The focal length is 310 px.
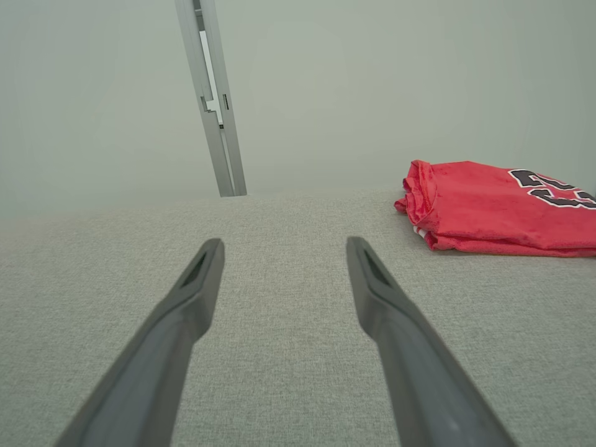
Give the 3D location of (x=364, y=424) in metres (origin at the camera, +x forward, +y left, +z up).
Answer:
(0.193, -0.041, -0.125)

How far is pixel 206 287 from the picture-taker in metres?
0.086

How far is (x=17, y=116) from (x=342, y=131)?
0.845 m

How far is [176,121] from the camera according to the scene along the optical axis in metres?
0.741

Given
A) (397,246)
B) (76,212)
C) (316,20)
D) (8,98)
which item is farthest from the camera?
(8,98)

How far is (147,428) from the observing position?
5.4 centimetres

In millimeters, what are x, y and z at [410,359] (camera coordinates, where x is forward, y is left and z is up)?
(68, -24, -29)

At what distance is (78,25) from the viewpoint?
0.633 m

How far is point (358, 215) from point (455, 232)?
121 millimetres

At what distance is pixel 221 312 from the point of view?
0.269m

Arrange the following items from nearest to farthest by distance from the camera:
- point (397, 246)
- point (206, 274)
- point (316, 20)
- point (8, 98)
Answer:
point (206, 274), point (397, 246), point (316, 20), point (8, 98)

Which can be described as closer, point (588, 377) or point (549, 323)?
point (588, 377)

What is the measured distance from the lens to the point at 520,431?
185 millimetres

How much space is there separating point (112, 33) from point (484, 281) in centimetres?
84.0

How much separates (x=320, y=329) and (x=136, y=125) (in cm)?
73.2

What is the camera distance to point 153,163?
2.595 feet

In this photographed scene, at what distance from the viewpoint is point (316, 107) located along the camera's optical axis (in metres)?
0.729

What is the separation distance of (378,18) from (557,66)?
1.357 ft

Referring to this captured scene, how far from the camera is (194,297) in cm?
8.0

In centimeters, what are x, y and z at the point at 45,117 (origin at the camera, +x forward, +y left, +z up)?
(72.6, 65.4, 27.6)

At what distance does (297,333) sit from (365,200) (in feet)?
0.835

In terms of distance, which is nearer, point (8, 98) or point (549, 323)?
point (549, 323)

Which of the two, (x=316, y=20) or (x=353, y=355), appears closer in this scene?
(x=353, y=355)
